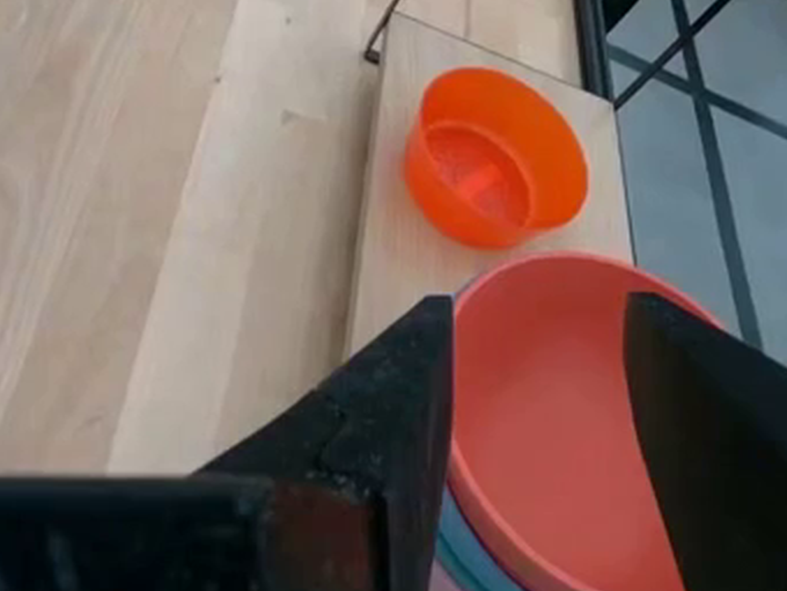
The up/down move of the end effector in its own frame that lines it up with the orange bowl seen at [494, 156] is 0.10 m down.
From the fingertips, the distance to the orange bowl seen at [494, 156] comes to 0.39 m.
